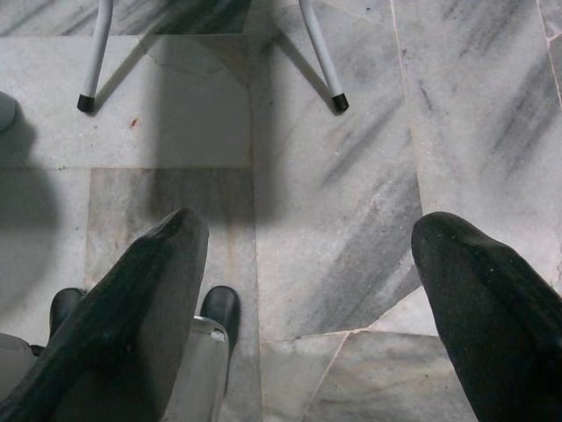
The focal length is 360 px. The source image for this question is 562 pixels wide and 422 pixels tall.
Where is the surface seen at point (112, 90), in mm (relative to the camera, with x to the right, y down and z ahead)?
(-336, -236, 723)

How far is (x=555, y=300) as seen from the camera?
60 mm

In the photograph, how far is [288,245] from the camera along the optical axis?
2.163 feet

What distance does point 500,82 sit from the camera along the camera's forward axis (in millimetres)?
725

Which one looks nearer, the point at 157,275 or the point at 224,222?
the point at 157,275

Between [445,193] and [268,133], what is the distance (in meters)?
0.36

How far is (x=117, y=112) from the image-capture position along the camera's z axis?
28.08 inches

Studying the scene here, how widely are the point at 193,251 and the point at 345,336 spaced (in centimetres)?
60.4

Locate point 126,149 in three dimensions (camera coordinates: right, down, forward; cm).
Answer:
(-29.8, -11.3, 69.8)

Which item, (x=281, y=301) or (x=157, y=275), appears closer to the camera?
(x=157, y=275)

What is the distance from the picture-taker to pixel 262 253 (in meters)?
0.66

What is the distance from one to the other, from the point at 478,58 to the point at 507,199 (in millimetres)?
298

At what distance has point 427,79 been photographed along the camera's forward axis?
0.72 m

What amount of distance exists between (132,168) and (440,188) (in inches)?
23.42

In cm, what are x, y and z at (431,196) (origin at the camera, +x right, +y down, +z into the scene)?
(29.2, -2.0, 67.9)

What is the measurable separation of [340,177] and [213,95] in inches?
11.86

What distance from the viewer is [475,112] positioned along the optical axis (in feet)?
2.34

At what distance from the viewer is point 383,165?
2.260 ft

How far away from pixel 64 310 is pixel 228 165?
1.248 feet

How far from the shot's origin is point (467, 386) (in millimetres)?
77

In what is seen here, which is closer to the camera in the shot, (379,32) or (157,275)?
(157,275)
